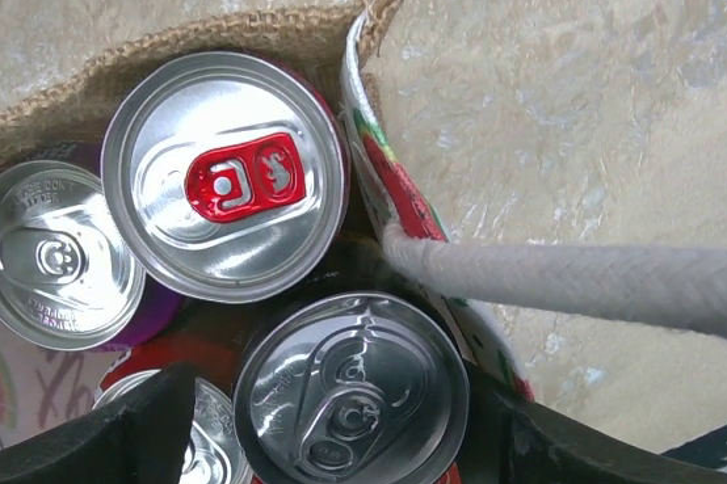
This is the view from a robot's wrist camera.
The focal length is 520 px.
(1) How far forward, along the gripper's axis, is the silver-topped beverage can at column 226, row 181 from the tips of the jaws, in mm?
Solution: Estimated 10 millimeters.
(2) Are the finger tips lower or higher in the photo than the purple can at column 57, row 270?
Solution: The finger tips are lower in the photo.
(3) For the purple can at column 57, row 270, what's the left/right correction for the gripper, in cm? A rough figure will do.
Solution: Estimate: 7 centimeters left.
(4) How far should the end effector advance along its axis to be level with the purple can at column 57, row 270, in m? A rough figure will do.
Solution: That'd be 0.02 meters.
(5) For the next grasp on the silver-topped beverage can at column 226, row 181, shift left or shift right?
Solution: Left, judging by the image.
